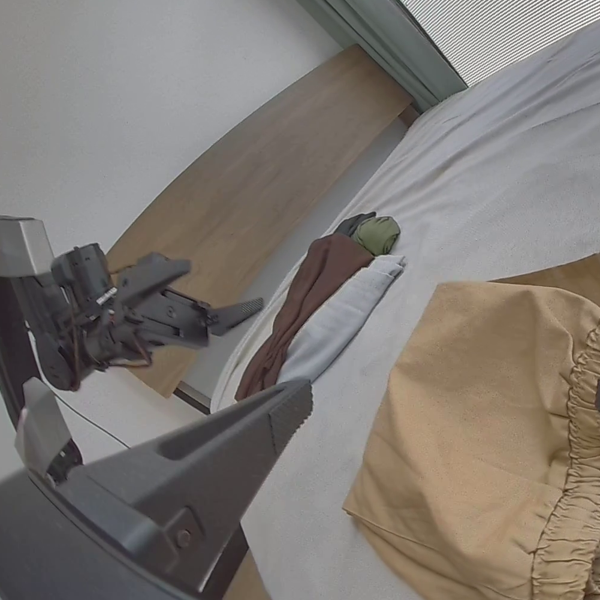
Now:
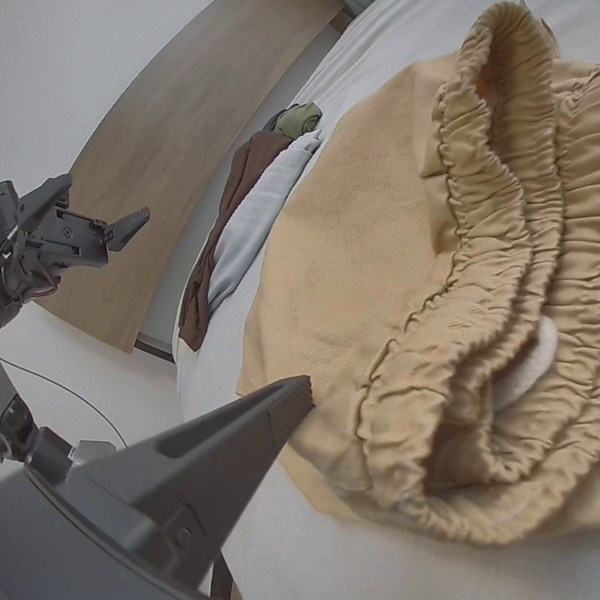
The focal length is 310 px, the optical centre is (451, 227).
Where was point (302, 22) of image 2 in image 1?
[374, 113]
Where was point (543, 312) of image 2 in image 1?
out of view
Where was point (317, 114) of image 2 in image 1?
[396, 233]
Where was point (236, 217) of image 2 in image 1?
[315, 321]
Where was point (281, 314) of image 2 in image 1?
[418, 472]
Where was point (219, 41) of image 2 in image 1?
[297, 122]
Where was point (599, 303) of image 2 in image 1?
out of view
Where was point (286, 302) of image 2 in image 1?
[423, 463]
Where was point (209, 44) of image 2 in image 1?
[288, 124]
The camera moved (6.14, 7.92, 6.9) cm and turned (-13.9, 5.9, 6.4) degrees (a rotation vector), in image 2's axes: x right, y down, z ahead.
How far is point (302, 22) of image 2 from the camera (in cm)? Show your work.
Same point in image 1: (374, 113)
Lens distortion: too large to triangulate
Depth ≈ 103.2 cm
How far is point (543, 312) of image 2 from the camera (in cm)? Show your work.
Same point in image 1: out of view, so can't triangulate
Depth ≈ 7.3 cm
